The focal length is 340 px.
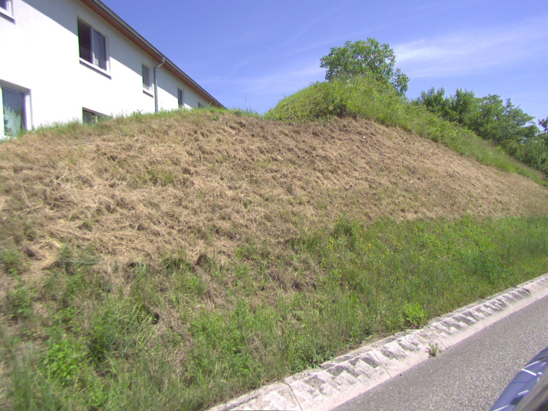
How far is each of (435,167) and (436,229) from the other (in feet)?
14.7

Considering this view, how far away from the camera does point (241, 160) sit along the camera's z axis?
5737 millimetres

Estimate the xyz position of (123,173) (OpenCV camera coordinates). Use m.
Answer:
(-1.93, -0.40, 4.27)

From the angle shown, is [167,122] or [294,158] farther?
[294,158]

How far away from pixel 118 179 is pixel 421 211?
599cm

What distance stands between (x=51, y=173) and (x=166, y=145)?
173cm

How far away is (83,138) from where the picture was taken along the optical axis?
15.6 ft

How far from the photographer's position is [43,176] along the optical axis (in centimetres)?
366

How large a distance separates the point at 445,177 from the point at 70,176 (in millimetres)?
9861

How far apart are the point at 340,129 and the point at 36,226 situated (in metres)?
7.56

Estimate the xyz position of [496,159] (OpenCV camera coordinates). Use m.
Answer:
(12.98, -2.61, 20.43)

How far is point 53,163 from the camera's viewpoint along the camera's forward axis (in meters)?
3.97

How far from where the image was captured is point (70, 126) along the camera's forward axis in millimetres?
4930

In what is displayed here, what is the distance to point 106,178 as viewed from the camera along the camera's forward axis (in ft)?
13.6

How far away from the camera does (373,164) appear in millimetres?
8208

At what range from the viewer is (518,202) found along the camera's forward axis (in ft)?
44.7

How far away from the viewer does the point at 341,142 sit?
8254 mm

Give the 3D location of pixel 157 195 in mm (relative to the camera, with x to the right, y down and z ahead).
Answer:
(-1461, -122, 4204)

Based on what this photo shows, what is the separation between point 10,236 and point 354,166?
248 inches

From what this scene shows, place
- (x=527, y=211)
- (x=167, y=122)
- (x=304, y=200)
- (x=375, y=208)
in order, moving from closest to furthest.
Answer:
(x=304, y=200) → (x=167, y=122) → (x=375, y=208) → (x=527, y=211)

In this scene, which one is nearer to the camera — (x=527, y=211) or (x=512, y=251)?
(x=512, y=251)

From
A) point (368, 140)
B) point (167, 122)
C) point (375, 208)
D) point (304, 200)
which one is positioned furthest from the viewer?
point (368, 140)

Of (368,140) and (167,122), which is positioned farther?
(368,140)
